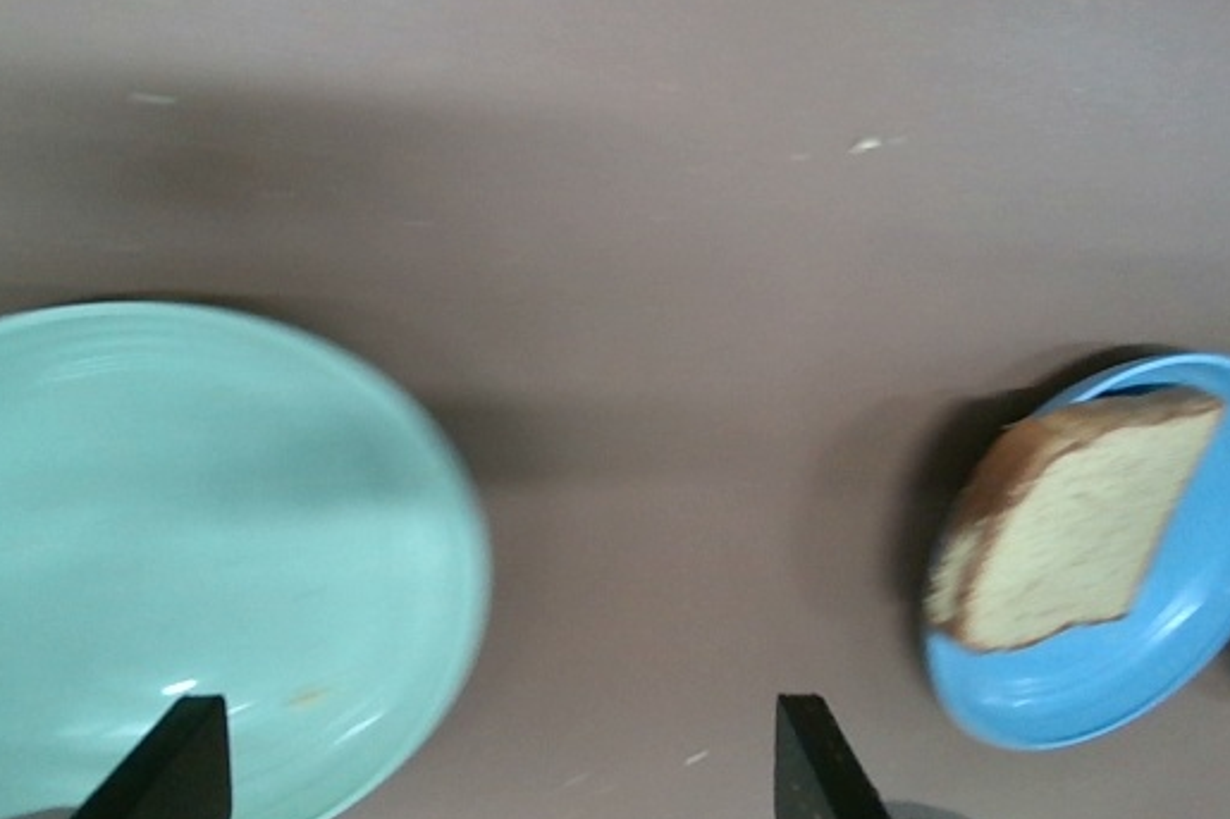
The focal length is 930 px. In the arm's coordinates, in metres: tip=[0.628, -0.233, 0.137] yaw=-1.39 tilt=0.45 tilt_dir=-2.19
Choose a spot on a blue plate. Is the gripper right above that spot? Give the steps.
Blue plate: at (1078, 686)
Going straight down, the gripper lands at: (385, 402)
Gap right in the image ≈ 0.305 m
Gap up in the image ≈ -0.193 m
Image right, in the arm's axes = (cos(yaw), sin(yaw)) = (cos(-1.39), sin(-1.39)) = (0.180, -0.984)
Image up, in the arm's axes = (-sin(yaw), cos(yaw)) = (0.984, 0.180)
Move = gap right × image right + gap up × image up = 0.305 × (0.180, -0.984) + (-0.193) × (0.984, 0.180) = (-0.135, -0.335) m
New position = tip + move = (0.628, -0.233) + (-0.135, -0.335) = (0.493, -0.568) m
Distance to move = √((-0.135)² + (-0.335)²) = 0.361 m
Lined up (within 0.02 m)? 0.361 ≥ 0.02, so no
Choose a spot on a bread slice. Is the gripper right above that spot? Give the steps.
Bread slice: at (1064, 509)
Going straight down, the gripper lands at: (385, 402)
Gap right in the image ≈ 0.249 m
Gap up in the image ≈ -0.073 m
Image right, in the arm's axes = (cos(yaw), sin(yaw)) = (cos(-1.39), sin(-1.39)) = (0.180, -0.984)
Image up, in the arm's axes = (-sin(yaw), cos(yaw)) = (0.984, 0.180)
Move = gap right × image right + gap up × image up = 0.249 × (0.180, -0.984) + (-0.073) × (0.984, 0.180) = (-0.027, -0.258) m
New position = tip + move = (0.628, -0.233) + (-0.027, -0.258) = (0.601, -0.491) m
Distance to move = √((-0.027)² + (-0.258)²) = 0.259 m
Lined up (within 0.02 m)? 0.259 ≥ 0.02, so no
